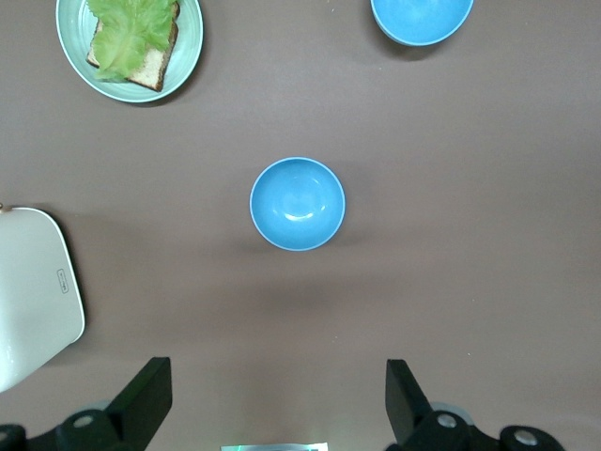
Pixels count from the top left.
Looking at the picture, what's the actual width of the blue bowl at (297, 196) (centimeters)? 13.5 centimeters.
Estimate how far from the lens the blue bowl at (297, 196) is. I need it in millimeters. 547 millimeters.
